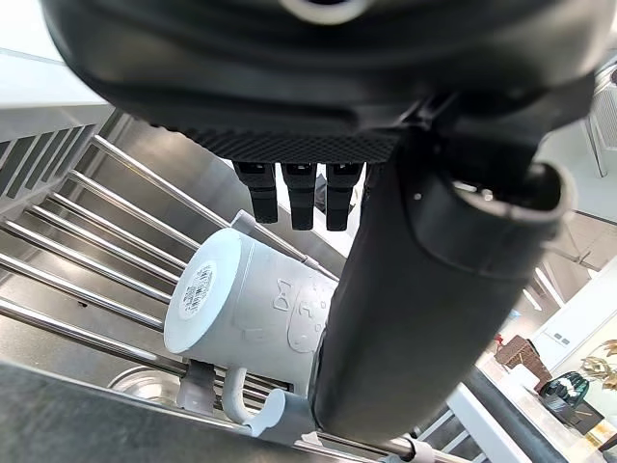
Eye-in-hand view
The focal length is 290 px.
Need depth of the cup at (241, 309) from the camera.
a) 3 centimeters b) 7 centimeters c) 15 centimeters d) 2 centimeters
c)
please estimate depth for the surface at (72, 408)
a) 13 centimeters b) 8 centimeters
b)
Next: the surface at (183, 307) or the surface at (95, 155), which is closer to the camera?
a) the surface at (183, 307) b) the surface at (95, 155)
a)
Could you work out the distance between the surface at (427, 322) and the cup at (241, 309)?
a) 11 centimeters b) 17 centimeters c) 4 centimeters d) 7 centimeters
a)
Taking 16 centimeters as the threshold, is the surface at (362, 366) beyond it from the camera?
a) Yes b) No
b)
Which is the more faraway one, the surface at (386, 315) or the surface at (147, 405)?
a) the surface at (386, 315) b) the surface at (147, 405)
b)
